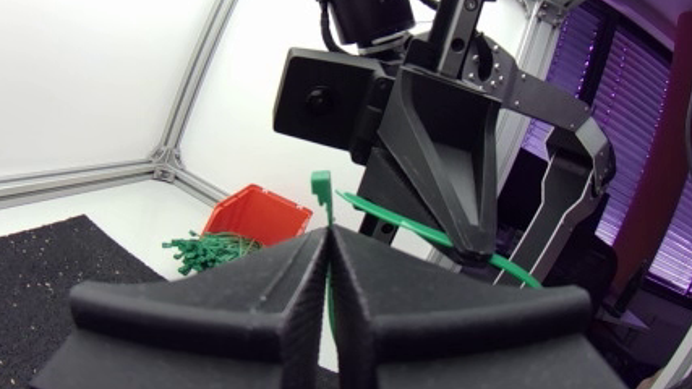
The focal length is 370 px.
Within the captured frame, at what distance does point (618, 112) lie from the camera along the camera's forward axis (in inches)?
84.13

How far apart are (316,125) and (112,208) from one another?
0.612 metres

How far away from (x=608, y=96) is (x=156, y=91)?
2.793m

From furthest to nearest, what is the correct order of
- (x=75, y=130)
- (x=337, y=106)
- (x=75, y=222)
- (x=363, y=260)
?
(x=75, y=130) > (x=75, y=222) > (x=337, y=106) > (x=363, y=260)

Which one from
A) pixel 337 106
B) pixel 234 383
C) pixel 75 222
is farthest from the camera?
pixel 75 222

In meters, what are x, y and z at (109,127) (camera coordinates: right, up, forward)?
(-0.501, 0.126, 0.653)

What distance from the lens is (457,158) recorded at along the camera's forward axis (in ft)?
0.476

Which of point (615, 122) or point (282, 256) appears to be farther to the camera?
point (615, 122)

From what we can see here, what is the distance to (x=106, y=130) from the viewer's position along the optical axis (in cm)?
64.8

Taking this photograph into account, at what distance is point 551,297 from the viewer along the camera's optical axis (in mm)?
43

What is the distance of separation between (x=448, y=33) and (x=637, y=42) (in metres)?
3.077

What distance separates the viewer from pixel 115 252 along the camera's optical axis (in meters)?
0.488

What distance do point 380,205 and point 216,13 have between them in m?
0.839

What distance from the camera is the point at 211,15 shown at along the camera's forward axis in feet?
2.569

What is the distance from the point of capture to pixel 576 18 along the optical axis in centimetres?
213.4

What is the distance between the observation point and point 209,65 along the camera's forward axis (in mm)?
836

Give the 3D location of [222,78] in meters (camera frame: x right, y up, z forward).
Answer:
(-0.305, 0.281, 0.838)

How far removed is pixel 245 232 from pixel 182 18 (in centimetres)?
50.4

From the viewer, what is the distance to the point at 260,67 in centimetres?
82.0

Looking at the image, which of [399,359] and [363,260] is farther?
[363,260]

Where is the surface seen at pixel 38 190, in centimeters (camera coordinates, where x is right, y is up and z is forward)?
(-53.5, -1.9, 47.9)

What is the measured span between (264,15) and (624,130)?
104.66 inches

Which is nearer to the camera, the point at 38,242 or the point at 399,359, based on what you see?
the point at 399,359
